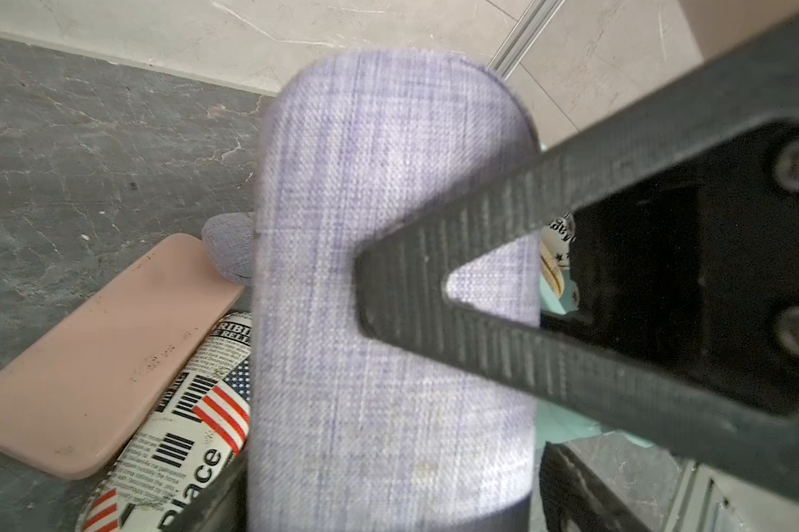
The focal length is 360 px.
Q: Side offset from my fingertips to the lilac case at [380, 134]? Report lengths in mm.
A: left by 4 millimeters
Q: What forward advance puts the fingertips level with the lilac case at [380, 134]? Report lengths in mm.
A: 5 millimeters
